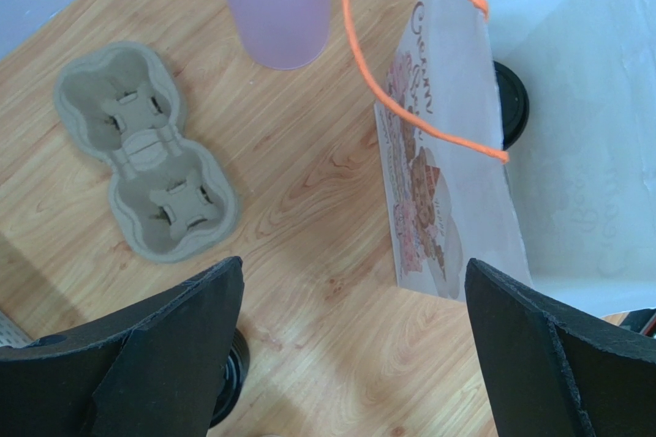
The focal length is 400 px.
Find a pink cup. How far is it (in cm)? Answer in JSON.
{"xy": [283, 22], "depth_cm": 36.7}
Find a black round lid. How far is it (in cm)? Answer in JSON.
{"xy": [514, 99], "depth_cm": 34.8}
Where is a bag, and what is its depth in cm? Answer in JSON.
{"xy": [601, 218], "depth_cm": 27.7}
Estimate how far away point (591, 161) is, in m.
0.286
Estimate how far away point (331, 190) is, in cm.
44.6
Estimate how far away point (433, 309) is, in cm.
44.4
